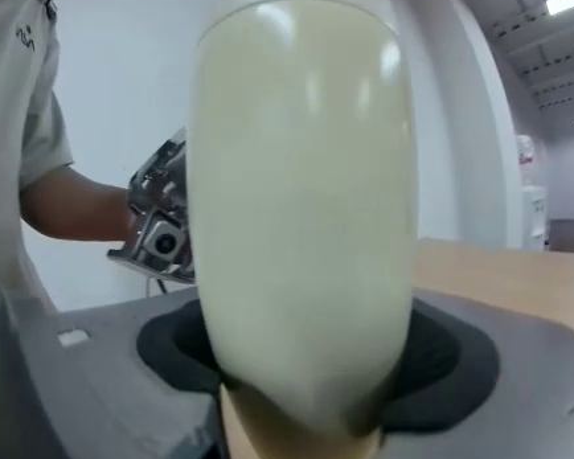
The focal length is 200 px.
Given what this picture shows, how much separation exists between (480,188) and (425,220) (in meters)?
0.45

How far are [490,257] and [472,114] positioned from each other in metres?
0.86

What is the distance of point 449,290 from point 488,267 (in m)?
0.18

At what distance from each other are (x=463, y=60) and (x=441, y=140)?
553 millimetres

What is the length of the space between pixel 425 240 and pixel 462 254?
238 millimetres

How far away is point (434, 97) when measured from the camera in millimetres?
764

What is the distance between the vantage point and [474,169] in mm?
808

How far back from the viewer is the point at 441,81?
767 millimetres

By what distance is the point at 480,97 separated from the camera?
632 mm

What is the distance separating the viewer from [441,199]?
84.1cm

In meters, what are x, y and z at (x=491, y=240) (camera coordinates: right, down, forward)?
(1.125, 0.120, 0.808)

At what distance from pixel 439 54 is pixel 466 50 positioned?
17.7 centimetres

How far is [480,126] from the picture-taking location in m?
0.70

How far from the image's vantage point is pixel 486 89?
23.15 inches

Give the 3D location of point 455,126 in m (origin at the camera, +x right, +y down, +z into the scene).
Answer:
(0.984, -0.564, 0.823)

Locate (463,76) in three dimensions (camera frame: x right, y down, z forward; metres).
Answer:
(1.004, -0.830, 0.662)

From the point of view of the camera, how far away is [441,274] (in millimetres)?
471

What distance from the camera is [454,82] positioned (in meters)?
0.73
